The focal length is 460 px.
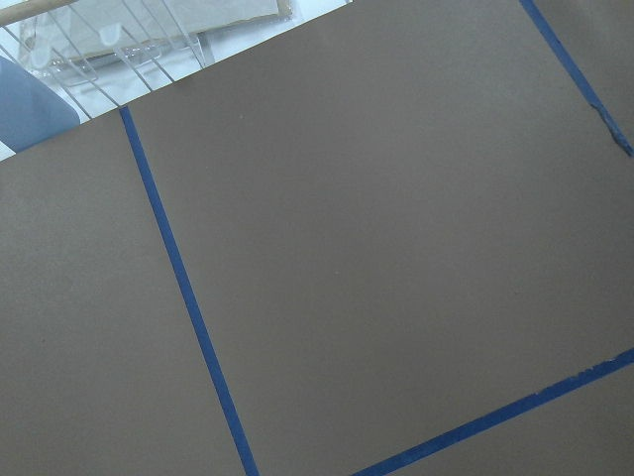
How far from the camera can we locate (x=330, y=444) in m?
0.374

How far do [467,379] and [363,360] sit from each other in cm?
8.5

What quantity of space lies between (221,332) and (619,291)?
0.335 metres

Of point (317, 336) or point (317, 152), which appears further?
point (317, 152)

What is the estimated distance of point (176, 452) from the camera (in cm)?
38.6

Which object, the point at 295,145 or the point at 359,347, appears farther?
the point at 295,145

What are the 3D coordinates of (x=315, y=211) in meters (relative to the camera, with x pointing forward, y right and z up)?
(0.419, -0.002, 0.026)

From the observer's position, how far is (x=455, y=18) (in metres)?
0.447

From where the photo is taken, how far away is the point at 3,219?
0.453 m

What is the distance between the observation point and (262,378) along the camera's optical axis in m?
0.392

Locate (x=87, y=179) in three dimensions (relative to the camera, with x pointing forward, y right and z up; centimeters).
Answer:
(45.3, -22.6, 6.0)

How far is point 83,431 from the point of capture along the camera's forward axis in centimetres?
39.8

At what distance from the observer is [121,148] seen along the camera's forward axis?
17.97 inches

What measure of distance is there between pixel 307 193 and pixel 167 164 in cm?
14.1

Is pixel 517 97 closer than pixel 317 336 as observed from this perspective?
No

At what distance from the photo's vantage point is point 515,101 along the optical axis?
16.60 inches

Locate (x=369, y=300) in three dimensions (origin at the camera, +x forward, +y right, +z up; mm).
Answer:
(397, 44, -52)

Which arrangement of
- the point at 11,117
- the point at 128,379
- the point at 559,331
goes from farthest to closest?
the point at 11,117, the point at 128,379, the point at 559,331

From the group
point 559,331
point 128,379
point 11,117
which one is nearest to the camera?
point 559,331

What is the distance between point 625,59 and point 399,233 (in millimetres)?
264

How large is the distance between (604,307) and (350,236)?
0.216 metres

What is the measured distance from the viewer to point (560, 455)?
35.4 cm

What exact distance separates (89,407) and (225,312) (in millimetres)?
143
